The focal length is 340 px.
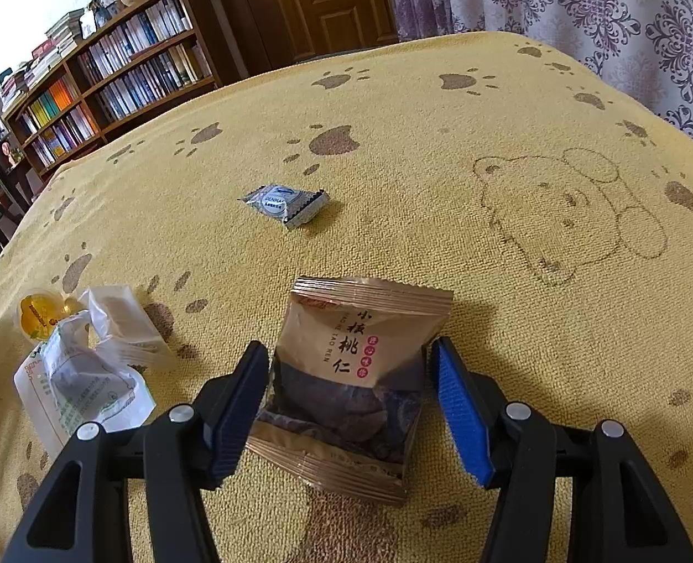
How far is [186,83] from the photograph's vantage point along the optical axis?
52.06 inches

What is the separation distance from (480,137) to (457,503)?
21.3 centimetres

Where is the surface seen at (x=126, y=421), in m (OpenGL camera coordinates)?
(-0.102, -0.067, -0.125)

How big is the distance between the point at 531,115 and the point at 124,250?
13.10 inches

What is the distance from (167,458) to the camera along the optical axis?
5.8cm

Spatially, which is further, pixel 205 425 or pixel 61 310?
pixel 61 310

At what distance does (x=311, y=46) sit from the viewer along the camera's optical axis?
4.468ft

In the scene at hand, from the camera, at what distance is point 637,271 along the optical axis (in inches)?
4.70

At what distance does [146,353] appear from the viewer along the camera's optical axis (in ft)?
0.458

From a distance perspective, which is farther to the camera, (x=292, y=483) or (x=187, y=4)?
(x=187, y=4)

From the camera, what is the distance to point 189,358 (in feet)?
0.499

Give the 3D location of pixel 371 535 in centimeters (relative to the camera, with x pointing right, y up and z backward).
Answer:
(0.8, -8.6, -9.2)

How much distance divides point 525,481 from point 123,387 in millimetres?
168

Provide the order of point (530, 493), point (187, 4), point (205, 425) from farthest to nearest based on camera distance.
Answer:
point (187, 4) > point (205, 425) > point (530, 493)

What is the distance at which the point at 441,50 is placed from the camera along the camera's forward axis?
0.329 meters

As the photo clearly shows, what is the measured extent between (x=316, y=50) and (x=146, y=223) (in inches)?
61.64

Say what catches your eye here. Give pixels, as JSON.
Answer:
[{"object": "little yellow jelly cup", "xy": [37, 317]}, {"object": "clear wrapped bar", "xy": [123, 320]}]

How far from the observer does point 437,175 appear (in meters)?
0.189
